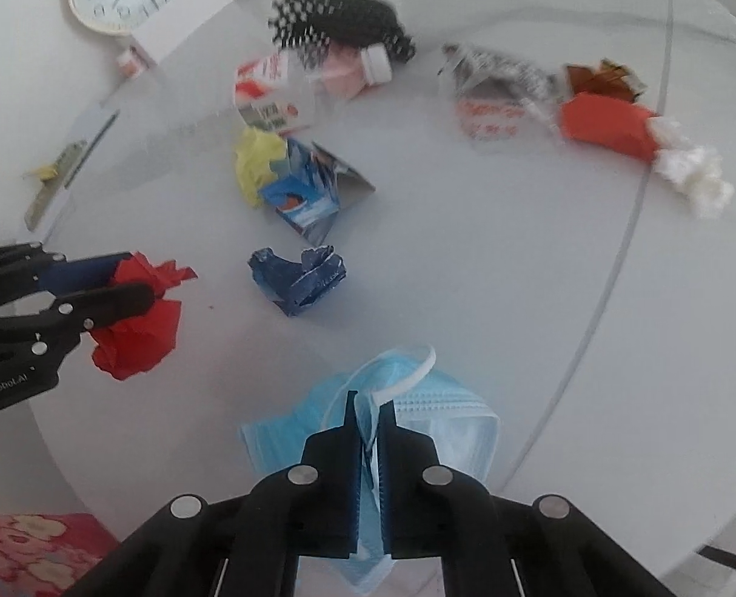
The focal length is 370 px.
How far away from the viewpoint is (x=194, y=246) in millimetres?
278

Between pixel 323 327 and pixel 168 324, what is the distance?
9.1 cm

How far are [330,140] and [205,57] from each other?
322mm

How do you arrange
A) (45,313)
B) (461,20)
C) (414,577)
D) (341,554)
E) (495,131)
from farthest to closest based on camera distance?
1. (461,20)
2. (495,131)
3. (414,577)
4. (45,313)
5. (341,554)

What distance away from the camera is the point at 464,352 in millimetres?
196

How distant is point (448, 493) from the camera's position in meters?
0.070

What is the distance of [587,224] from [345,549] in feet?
0.710

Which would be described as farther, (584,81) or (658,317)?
(584,81)

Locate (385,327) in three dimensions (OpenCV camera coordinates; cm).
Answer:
(1.0, 1.6, 21.3)

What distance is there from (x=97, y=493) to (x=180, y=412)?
0.456 feet

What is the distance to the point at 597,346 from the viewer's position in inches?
6.92

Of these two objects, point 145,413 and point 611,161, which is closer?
point 611,161

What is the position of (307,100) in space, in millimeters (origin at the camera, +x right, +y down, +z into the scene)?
(-48, -156, 263)

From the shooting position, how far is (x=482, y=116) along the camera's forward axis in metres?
0.245

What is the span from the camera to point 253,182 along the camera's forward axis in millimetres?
253

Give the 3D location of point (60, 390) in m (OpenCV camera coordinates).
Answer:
(-0.321, 0.093, 0.283)

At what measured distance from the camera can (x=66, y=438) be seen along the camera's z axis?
0.857ft

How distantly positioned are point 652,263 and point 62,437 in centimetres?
51.7

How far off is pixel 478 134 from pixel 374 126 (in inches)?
3.12

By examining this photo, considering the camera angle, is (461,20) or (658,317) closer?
(658,317)

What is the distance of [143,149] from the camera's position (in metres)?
0.364

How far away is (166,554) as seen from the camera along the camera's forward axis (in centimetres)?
4.8

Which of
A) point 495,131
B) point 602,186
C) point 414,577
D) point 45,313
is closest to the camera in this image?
point 45,313
